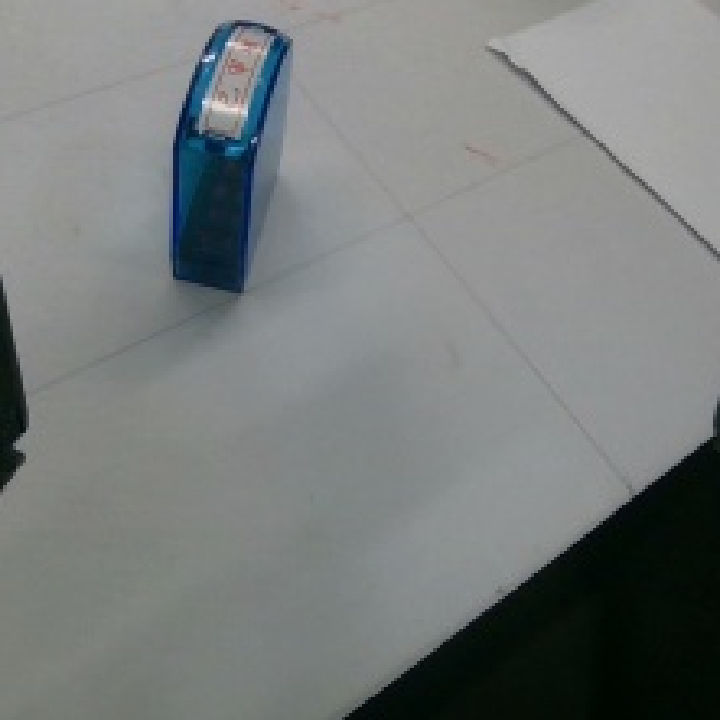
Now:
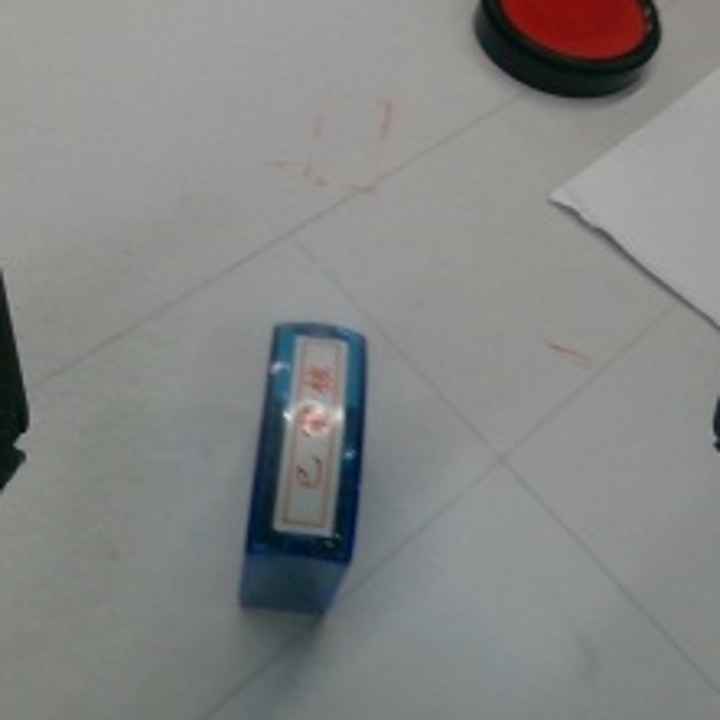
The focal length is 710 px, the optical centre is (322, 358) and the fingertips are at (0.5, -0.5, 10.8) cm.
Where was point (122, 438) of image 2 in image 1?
[96, 156]
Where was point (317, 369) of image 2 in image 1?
[237, 63]
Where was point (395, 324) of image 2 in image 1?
[338, 113]
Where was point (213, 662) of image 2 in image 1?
[146, 311]
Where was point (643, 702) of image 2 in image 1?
[493, 394]
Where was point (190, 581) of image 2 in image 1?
[136, 256]
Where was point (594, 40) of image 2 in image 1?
out of view
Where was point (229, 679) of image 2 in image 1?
[158, 323]
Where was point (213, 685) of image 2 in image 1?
[144, 325]
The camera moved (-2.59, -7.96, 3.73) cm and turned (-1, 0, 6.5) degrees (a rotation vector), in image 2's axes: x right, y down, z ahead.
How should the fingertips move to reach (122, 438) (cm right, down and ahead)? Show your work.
In image 1: (96, 156)
Lens distortion: small
With the camera's turn undone = (96, 156) rotated by (1, 0, -6.5) degrees = (73, 170)
Disparity in y = 170 - 438 = -268 px
Pixels from centre = 170 - 358 = -188 px
Depth = (focal length * move down - pixels from centre * move ahead) / disparity = (710 * (-7.96) - (-188) * 3.73) / (-268) = (-5651.6 - (-701.24)) / (-268) = -4950.36 / (-268) = 18.5 cm
Right of the camera = (x - centre x) * depth / focal length = (122 - 322) * 18.5 / 710 = -5.2 cm
Down from the camera = (y - centre y) * depth / focal length = (438 - 358) * 18.5 / 710 = 2.1 cm
Offset = (right, down, depth) - fingertips = (-5.2, 2.1, 18.5) - (0.5, -0.5, 10.8) = (-5.7, 2.6, 7.7) cm
Between the fingers? no
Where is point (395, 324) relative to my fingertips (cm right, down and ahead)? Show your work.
In image 1: (338, 113)
Lens distortion: small
With the camera's turn undone = (338, 113) rotated by (1, 0, -6.5) degrees = (309, 99)
Disparity in y = 99 - 324 = -225 px
Pixels from centre = 99 - 358 = -259 px
Depth = (focal length * move down - pixels from centre * move ahead) / disparity = (710 * (-7.96) - (-259) * 3.73) / (-225) = (-5651.6 - (-966.07)) / (-225) = -4685.53 / (-225) = 20.8 cm
Right of the camera = (x - centre x) * depth / focal length = (395 - 322) * 20.8 / 710 = 2.1 cm
Down from the camera = (y - centre y) * depth / focal length = (324 - 358) * 20.8 / 710 = -1.0 cm
Offset = (right, down, depth) - fingertips = (2.1, -1.0, 20.8) - (0.5, -0.5, 10.8) = (1.6, -0.5, 10.0) cm
Between the fingers? no
